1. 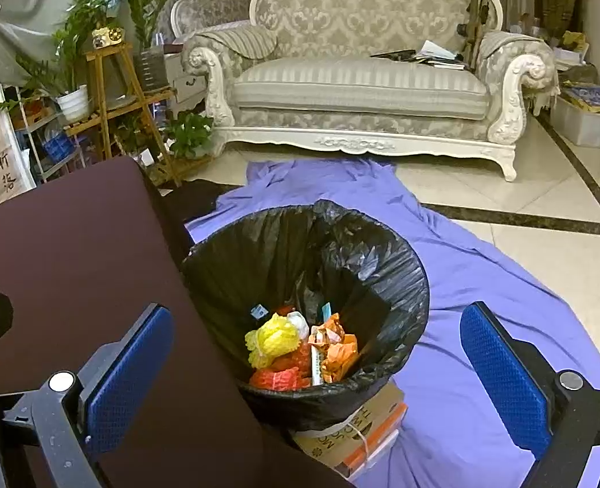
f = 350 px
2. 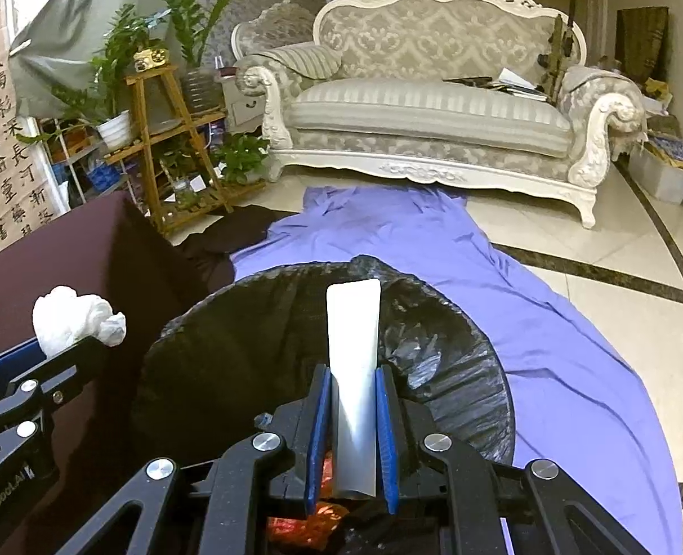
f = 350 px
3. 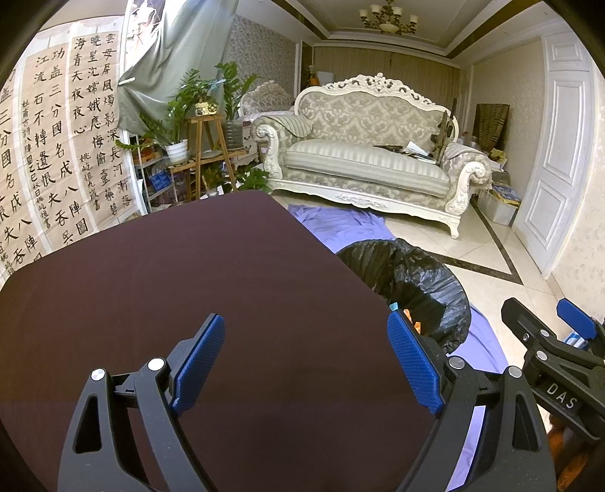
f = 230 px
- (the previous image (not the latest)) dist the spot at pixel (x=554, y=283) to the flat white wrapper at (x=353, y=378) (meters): 1.152
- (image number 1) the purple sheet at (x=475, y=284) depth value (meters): 1.017
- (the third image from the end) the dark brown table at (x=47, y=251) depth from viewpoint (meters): 0.314
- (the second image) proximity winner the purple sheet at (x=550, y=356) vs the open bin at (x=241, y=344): open bin
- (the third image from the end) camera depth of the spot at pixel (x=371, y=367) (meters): 0.276
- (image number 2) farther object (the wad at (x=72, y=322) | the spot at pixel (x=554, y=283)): spot at pixel (x=554, y=283)
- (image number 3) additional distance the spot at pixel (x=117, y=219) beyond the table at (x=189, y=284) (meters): 0.670
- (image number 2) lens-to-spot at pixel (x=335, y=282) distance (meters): 0.305
